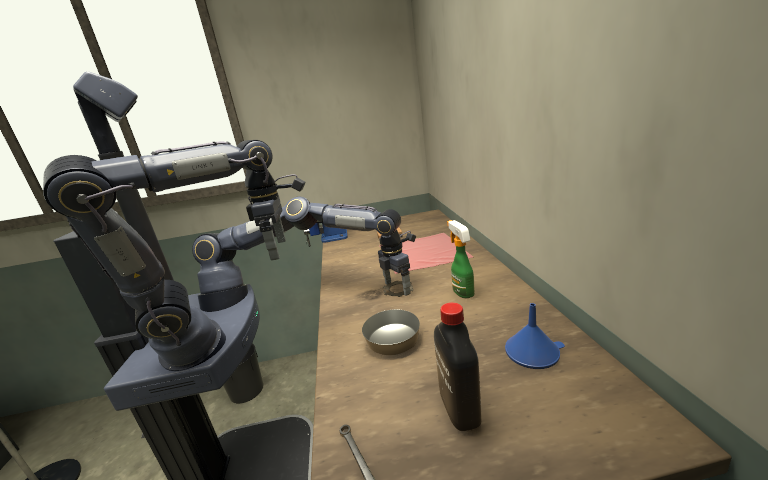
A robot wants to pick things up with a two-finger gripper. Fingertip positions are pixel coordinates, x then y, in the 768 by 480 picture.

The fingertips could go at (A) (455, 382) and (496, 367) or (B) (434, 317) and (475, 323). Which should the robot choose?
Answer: B

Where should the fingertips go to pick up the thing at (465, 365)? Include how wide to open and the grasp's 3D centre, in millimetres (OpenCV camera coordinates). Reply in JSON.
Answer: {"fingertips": [[431, 330], [473, 317]], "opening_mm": 81, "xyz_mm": [120, 147, 599]}

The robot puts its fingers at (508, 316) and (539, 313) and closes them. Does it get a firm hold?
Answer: Yes

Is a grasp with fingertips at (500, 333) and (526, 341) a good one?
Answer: No

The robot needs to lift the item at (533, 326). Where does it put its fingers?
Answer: [[519, 320], [547, 316]]

